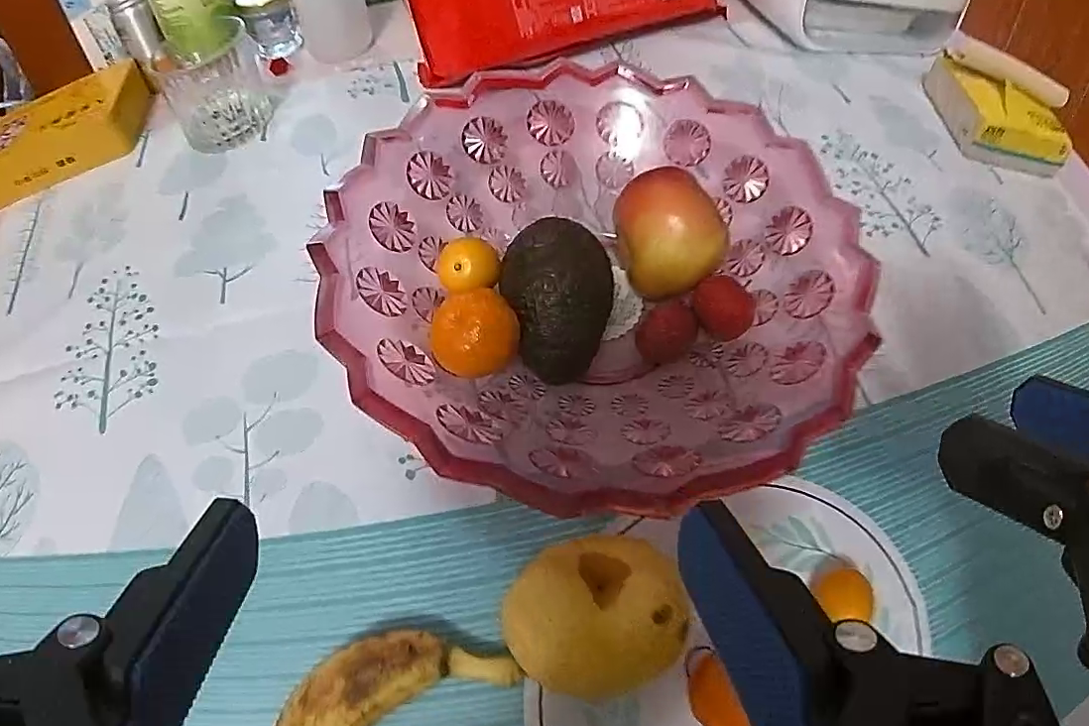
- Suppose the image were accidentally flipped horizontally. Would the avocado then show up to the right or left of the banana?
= left
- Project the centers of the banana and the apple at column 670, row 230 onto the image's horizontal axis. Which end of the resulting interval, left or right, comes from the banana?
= left
